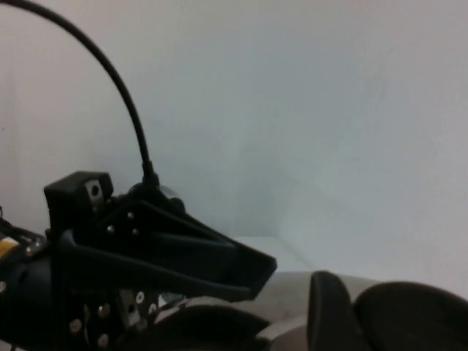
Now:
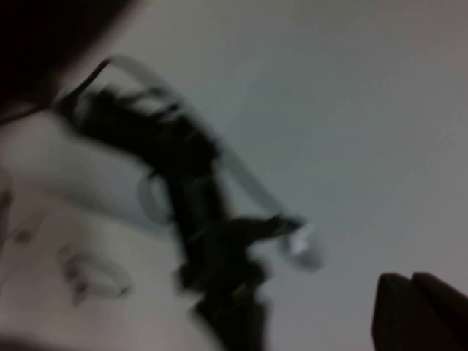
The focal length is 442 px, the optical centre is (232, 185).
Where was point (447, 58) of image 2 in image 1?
out of view
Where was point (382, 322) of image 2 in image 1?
on the gripper
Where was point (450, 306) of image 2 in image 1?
on the gripper
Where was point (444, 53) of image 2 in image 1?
out of view
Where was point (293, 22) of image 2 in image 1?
out of view
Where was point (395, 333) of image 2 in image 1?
on the gripper
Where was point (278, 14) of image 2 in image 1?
out of view
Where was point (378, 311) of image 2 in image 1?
on the gripper
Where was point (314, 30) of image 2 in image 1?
out of view
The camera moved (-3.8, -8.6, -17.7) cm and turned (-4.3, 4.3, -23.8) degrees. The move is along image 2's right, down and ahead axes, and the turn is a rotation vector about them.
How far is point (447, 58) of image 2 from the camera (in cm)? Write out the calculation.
Match in image 1: out of view, so can't triangulate
Depth ~ 67.5 cm
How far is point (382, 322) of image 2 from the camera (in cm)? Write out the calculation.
Match in image 1: it moves with the camera, so can't triangulate
Depth ~ 11.1 cm
